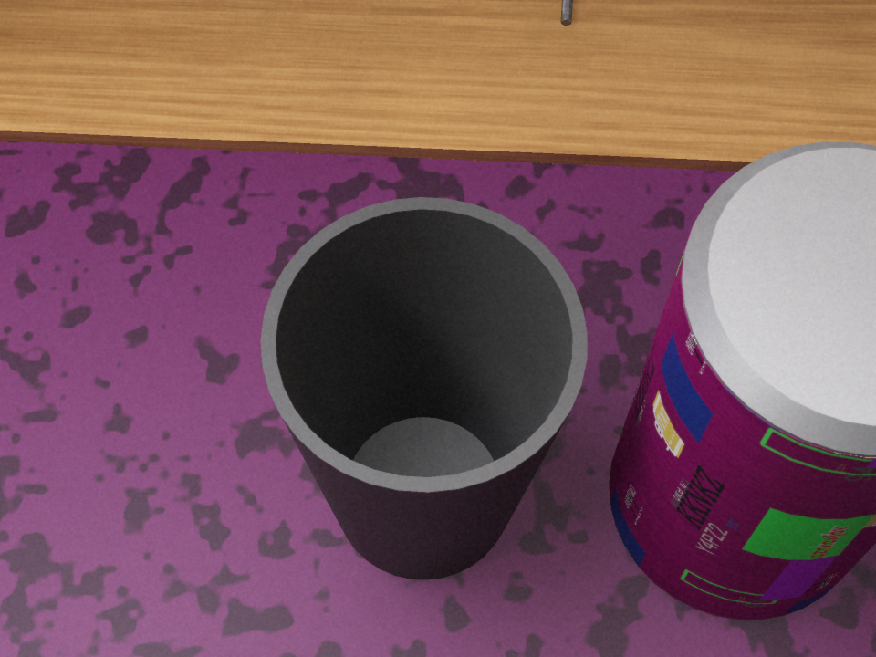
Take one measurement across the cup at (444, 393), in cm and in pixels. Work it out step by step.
Actual span ≈ 6.4 cm
Edges: (270, 297), (547, 451)
Span in pixels = √((547 - 270)² + (451 - 297)²) = 317 px
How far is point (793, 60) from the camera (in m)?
0.425
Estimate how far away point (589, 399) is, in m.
0.381
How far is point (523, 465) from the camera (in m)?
0.277
